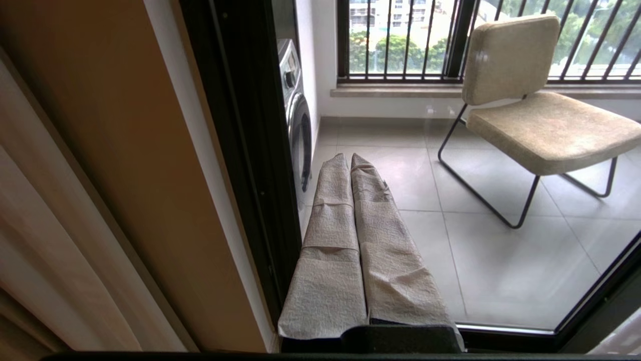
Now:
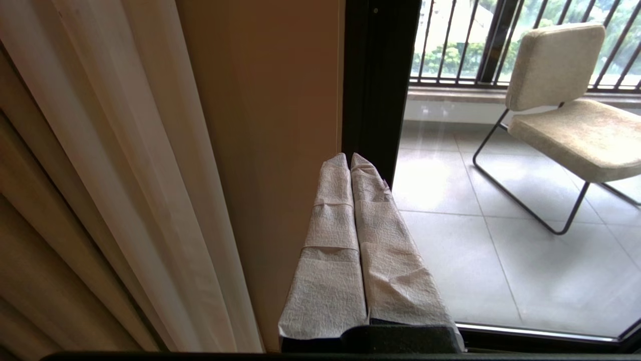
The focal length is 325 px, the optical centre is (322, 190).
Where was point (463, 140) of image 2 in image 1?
[431, 136]
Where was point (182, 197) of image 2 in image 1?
[33, 203]
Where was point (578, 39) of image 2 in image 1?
[531, 31]
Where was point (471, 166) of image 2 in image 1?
[436, 162]
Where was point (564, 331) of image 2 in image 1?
[507, 325]
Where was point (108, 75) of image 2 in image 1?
out of view
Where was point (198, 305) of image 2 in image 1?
[87, 305]
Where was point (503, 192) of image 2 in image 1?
[465, 187]
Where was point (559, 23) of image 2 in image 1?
[520, 11]
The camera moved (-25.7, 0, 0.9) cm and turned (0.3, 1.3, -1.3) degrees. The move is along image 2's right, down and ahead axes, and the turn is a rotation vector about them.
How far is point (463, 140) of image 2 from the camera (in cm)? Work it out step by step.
In image 1: (431, 136)
Lens distortion: small
With the camera's turn undone = (431, 136) rotated by (-0.3, -1.3, 1.3) degrees = (424, 141)
Disparity in x = 424 - 463 = -39 px
Pixels from centre = 424 - 322 = 102 px
Depth = (focal length · move right - pixels from centre · move ahead) / disparity = (325 · (-25.7) - 102 · 0.9) / (-39) = (-8352.5 - 91.8) / (-39) = -8444.3 / (-39) = 216.5 cm
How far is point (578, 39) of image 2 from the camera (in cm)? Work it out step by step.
In image 1: (531, 31)
Lens distortion: small
With the camera's turn undone = (531, 31) rotated by (-0.3, -1.3, 1.3) degrees = (524, 40)
Disparity in x = 524 - 578 = -54 px
Pixels from centre = 524 - 322 = 202 px
Depth = (focal length · move right - pixels from centre · move ahead) / disparity = (325 · (-25.7) - 202 · 0.9) / (-54) = (-8352.5 - 181.8) / (-54) = -8534.3 / (-54) = 158.0 cm
